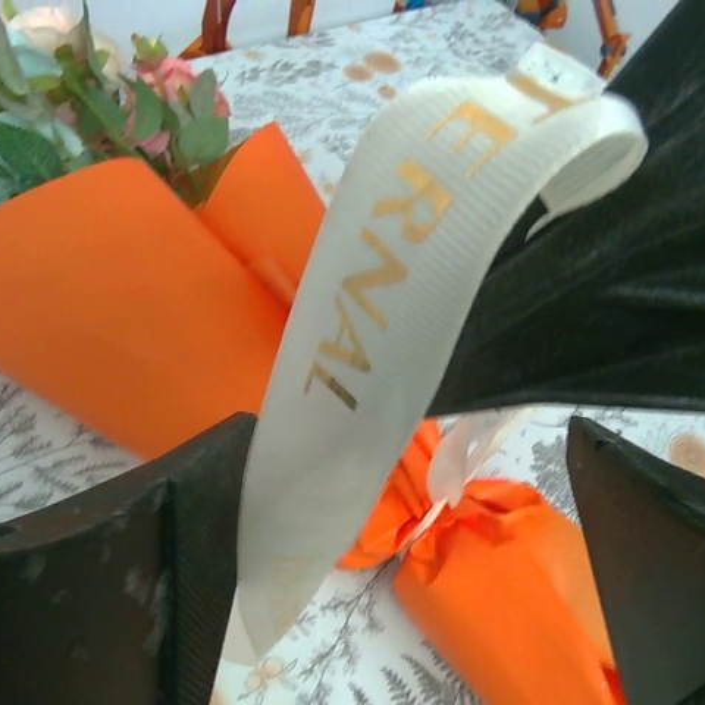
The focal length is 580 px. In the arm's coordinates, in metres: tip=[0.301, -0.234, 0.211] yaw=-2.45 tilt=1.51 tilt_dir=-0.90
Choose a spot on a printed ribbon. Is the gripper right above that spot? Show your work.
Printed ribbon: pixel (453, 160)
Spot straight below the gripper: (331, 604)
Error right in the picture ≈ -0.015 m, after correcting for the viewing angle (in raw pixels, the point is right of the landing spot)
Error up in the picture ≈ -0.018 m, after correcting for the viewing angle (in raw pixels, the point is above the landing spot)
Picture right, in the arm's axes = (cos(yaw), sin(yaw)) = (cos(-2.45), sin(-2.45)) = (-0.770, -0.638)
Picture up, in the arm's axes = (-sin(yaw), cos(yaw)) = (0.638, -0.770)
Move = error right × picture right + error up × picture up = -0.015 × (-0.770, -0.638) + (-0.018) × (0.638, -0.770) = (0.000, 0.023) m
New position = tip + move = (0.301, -0.234) + (0.000, 0.023) = (0.301, -0.211) m
Distance to move = √(0.000² + 0.023²) = 0.023 m
Lined up (within 0.02 m)? 0.023 ≥ 0.02, so no
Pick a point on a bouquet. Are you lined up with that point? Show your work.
Bouquet: pixel (46, 102)
Spot straight below the gripper: (331, 604)
Error right in the picture ≈ -0.205 m
Error up in the picture ≈ 0.253 m
Picture right, in the arm's axes = (cos(yaw), sin(yaw)) = (cos(-2.45), sin(-2.45)) = (-0.770, -0.638)
Picture up, in the arm's axes = (-sin(yaw), cos(yaw)) = (0.638, -0.770)
Move = error right × picture right + error up × picture up = -0.205 × (-0.770, -0.638) + 0.253 × (0.638, -0.770) = (0.319, -0.064) m
New position = tip + move = (0.301, -0.234) + (0.319, -0.064) = (0.620, -0.298) m
Distance to move = √(0.319² + (-0.064)²) = 0.325 m
Lined up (within 0.02 m)? 0.325 ≥ 0.02, so no
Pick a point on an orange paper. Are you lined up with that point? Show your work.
Orange paper: pixel (495, 583)
Spot straight below the gripper: (331, 604)
Error right in the picture ≈ 0.071 m
Error up in the picture ≈ 0.000 m
Picture right, in the arm's axes = (cos(yaw), sin(yaw)) = (cos(-2.45), sin(-2.45)) = (-0.770, -0.638)
Picture up, in the arm's axes = (-sin(yaw), cos(yaw)) = (0.638, -0.770)
Move = error right × picture right + error up × picture up = 0.071 × (-0.770, -0.638) + 0.000 × (0.638, -0.770) = (-0.055, -0.045) m
New position = tip + move = (0.301, -0.234) + (-0.055, -0.045) = (0.246, -0.279) m
Distance to move = √((-0.055)² + (-0.045)²) = 0.071 m
Lined up (within 0.02 m)? 0.071 ≥ 0.02, so no
